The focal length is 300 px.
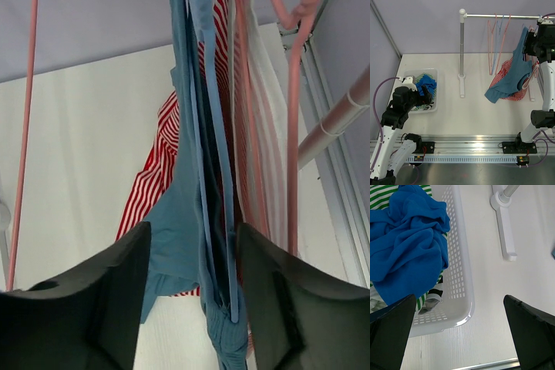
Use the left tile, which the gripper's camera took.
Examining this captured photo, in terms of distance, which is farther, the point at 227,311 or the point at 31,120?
the point at 31,120

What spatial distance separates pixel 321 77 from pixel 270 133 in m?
0.442

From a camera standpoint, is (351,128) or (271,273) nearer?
(271,273)

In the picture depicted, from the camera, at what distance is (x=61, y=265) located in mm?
527

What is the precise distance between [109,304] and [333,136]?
260 millimetres

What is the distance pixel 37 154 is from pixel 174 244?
1.015 feet

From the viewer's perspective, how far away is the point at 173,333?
49.2 centimetres

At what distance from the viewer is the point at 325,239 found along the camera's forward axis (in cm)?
49.6

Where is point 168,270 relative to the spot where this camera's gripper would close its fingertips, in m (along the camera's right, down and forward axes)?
(-0.029, 0.115, 0.330)

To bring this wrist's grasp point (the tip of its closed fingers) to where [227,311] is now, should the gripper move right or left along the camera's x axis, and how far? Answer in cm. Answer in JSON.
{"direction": "right", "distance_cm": 2.0}

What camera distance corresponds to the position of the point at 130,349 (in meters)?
0.103

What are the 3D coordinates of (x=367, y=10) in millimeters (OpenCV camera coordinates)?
(263, -251, 423)

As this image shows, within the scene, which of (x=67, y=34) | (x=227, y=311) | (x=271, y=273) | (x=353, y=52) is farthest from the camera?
(x=67, y=34)

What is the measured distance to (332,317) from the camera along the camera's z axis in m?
0.047

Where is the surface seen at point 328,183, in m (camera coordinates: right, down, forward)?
(0.252, -0.002, 0.520)

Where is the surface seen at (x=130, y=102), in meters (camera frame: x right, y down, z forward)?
(-0.102, -0.153, 0.568)

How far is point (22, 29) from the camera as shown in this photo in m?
0.485

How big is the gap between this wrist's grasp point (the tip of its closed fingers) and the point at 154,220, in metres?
0.357

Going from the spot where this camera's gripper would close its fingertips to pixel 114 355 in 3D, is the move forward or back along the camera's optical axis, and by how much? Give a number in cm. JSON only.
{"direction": "back", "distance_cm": 6.6}

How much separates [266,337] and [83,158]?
52.4 centimetres

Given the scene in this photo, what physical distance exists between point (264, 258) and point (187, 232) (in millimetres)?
381

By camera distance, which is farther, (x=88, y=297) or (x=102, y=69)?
(x=102, y=69)

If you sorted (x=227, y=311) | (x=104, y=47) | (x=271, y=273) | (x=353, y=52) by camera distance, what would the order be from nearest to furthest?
(x=271, y=273) → (x=227, y=311) → (x=353, y=52) → (x=104, y=47)

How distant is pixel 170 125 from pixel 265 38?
256 millimetres

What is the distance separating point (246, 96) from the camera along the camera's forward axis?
0.742ft

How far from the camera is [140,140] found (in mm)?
553

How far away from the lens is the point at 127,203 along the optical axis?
53.2 centimetres
